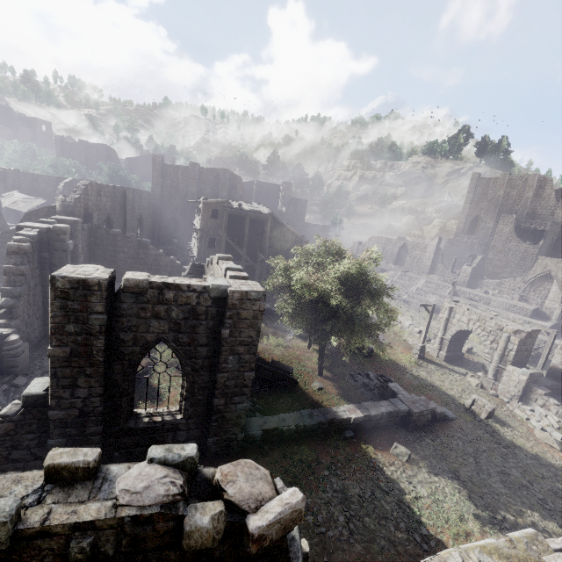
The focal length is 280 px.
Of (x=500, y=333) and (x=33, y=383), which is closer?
(x=33, y=383)

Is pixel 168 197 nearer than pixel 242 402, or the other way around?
pixel 242 402

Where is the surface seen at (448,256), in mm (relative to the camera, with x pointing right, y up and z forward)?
(33765, 4874, 56719)

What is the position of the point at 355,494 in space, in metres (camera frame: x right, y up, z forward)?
(2.69, -7.74, 10.17)

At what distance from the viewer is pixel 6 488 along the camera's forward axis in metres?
2.77

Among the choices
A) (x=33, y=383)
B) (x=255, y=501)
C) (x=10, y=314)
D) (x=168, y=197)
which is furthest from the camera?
(x=168, y=197)

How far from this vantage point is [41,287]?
51.7ft

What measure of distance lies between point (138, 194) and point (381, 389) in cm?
3349

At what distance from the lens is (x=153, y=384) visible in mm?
13961

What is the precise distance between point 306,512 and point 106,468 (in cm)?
863

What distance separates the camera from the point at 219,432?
10.3 meters

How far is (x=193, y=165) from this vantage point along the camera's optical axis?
39.5m

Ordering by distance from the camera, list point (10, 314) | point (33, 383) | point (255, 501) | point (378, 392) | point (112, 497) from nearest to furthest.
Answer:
point (112, 497), point (255, 501), point (33, 383), point (10, 314), point (378, 392)

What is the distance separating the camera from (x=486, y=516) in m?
10.3

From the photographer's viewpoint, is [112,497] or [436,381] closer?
[112,497]

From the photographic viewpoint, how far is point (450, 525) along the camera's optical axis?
963cm

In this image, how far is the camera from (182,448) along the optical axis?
130 inches

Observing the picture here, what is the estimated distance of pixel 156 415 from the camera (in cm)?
985

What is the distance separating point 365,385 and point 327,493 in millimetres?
8075

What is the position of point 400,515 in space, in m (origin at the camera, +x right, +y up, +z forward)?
(4.13, -8.10, 9.69)

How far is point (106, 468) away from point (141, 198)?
37648 mm

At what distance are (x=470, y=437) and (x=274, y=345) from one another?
12416 mm

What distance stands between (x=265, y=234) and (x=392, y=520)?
80.6 ft
